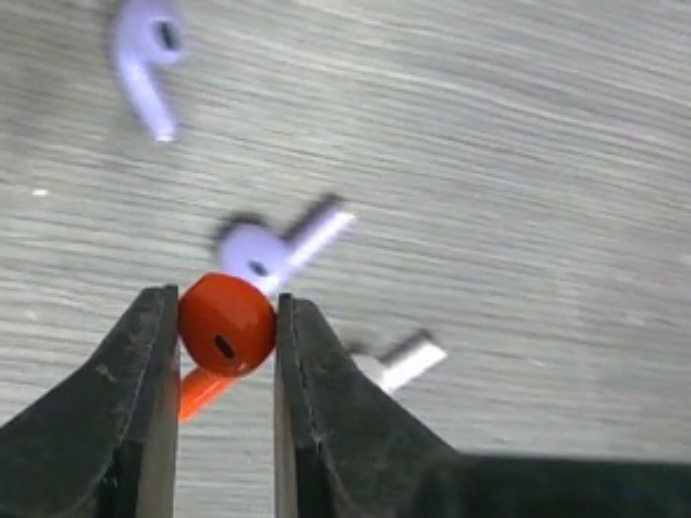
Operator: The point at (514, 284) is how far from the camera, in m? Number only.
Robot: 0.253
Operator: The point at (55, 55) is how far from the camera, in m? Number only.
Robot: 0.178
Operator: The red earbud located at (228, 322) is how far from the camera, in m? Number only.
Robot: 0.138
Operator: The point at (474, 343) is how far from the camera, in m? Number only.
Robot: 0.257
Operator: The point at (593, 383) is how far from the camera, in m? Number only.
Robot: 0.282
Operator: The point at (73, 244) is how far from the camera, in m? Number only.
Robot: 0.199
